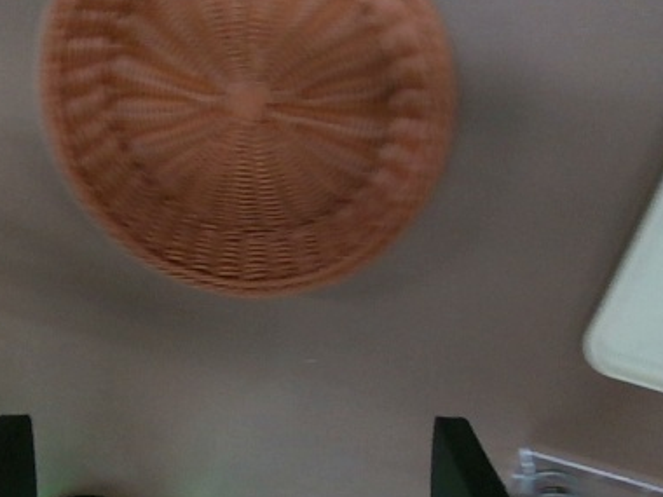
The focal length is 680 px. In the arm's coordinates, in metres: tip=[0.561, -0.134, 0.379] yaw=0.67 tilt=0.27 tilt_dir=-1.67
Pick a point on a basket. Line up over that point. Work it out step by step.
Basket: pixel (246, 86)
Going straight down, the gripper lands at: (361, 108)
Gap right in the picture ≈ -0.086 m
Gap up in the picture ≈ 0.015 m
Picture right, in the arm's axes = (cos(yaw), sin(yaw)) = (cos(0.67), sin(0.67)) = (0.784, 0.621)
Picture up, in the arm's axes = (-sin(yaw), cos(yaw)) = (-0.621, 0.784)
Move = gap right * picture right + gap up * picture up = -0.086 * (0.784, 0.621) + 0.015 * (-0.621, 0.784) = (-0.077, -0.042) m
New position = tip + move = (0.561, -0.134) + (-0.077, -0.042) = (0.484, -0.176) m
Distance to move = sqrt((-0.077)^2 + (-0.042)^2) = 0.088 m
Lined up before moving (within 0.02 m)? 0.088 >= 0.02, so no
